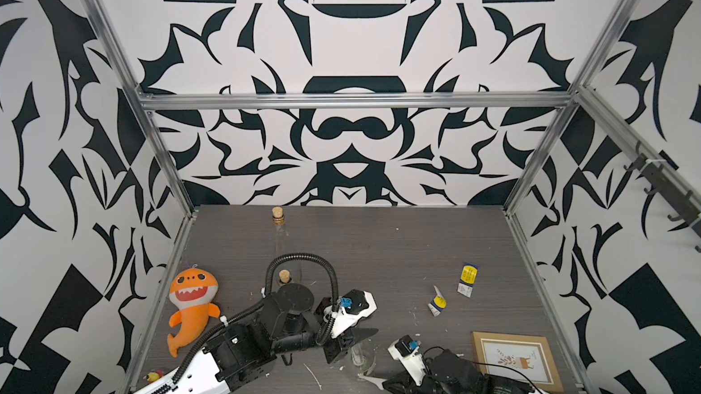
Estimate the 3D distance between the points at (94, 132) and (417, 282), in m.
0.93
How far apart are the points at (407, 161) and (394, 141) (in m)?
0.09
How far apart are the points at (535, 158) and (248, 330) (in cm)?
104.0
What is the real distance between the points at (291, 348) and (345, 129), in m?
0.72
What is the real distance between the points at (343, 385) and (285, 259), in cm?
52.8
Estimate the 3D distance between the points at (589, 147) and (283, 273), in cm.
85.8
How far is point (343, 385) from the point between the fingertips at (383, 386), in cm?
13.0
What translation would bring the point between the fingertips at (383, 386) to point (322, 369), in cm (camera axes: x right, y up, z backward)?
-13.9, -0.3, -11.1
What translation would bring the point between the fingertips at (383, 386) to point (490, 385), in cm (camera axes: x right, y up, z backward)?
17.3, 6.1, 14.4
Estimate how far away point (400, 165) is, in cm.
114.0
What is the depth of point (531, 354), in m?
0.89
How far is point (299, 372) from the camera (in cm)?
87.0
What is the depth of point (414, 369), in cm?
68.8
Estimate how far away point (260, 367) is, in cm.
49.3
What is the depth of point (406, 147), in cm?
108.6
